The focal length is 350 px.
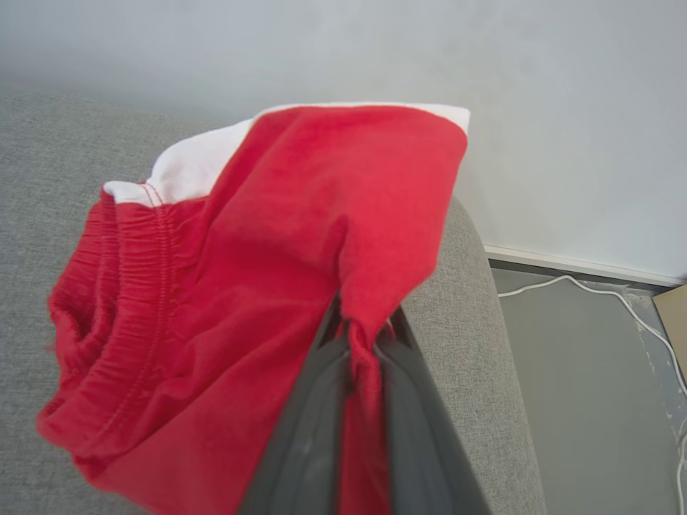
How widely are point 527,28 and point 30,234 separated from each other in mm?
415

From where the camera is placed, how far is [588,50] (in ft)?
1.09

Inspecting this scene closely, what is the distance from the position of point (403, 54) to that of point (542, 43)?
0.14 m

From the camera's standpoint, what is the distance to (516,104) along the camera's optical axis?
0.39 meters

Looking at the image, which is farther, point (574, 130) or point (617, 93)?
point (574, 130)

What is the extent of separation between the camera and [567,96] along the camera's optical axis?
0.38 m

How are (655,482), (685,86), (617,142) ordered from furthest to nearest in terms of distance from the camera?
(655,482) > (617,142) > (685,86)

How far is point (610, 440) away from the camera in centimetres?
51.6

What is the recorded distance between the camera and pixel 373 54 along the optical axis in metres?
0.35

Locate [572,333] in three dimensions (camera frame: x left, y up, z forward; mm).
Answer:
(-441, -145, 621)

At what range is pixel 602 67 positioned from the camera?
34.5 cm

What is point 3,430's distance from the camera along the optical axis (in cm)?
15.0

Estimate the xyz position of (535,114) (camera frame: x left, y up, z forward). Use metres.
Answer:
(-0.225, 0.170, 0.399)

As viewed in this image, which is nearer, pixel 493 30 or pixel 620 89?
pixel 493 30

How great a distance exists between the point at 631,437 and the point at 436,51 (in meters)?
0.68

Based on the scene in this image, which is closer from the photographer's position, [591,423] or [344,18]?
[344,18]

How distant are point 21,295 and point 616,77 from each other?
52.8 cm

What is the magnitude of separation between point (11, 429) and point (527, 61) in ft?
1.54

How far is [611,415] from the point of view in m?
0.54

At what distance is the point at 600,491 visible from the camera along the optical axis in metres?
0.47

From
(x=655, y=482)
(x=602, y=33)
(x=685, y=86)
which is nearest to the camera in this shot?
(x=602, y=33)

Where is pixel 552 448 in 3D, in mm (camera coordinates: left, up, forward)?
(-332, -304, 502)

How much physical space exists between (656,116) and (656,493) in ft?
1.95
